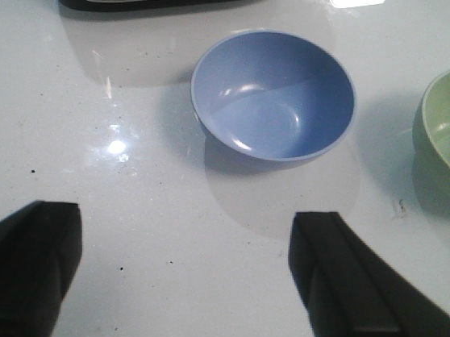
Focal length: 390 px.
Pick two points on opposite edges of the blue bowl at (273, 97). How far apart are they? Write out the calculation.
Physical size ≈ 13.1 cm
Edges: (194, 70), (350, 122)
Size in the image = √((350 − 194)² + (122 − 70)²) = 164 px
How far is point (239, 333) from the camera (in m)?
0.282
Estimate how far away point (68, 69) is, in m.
0.399
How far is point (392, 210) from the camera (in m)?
0.329
